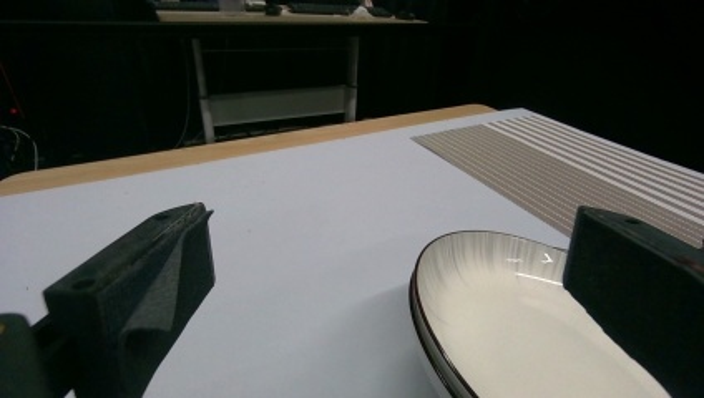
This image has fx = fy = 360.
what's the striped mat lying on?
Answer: The striped mat is lying on the white surface of the table.
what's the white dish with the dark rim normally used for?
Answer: Serving or holding food.
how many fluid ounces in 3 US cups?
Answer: 3 US cups is 24 US fluid ounces.
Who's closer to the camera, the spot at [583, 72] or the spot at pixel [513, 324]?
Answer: spot at pixel [513, 324]
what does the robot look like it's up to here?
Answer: It looks like the open gripper is about to pick up the white dish, or has just let go of it.
